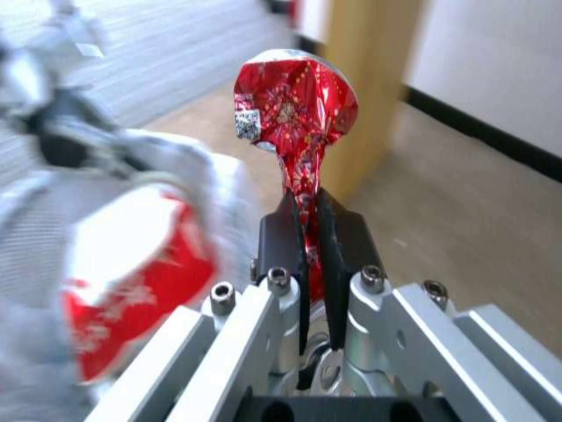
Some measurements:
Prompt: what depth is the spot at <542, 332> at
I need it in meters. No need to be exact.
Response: Somewhere near 0.52 meters.

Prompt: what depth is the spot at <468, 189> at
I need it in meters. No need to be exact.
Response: Somewhere near 0.74 meters.

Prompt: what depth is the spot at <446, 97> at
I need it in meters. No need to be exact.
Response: Somewhere near 0.92 meters.

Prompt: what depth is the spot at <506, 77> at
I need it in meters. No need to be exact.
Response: Somewhere near 0.80 meters.

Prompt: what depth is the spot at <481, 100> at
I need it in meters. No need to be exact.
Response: Somewhere near 0.86 meters.

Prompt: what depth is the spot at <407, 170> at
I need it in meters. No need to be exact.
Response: Somewhere near 0.78 meters.

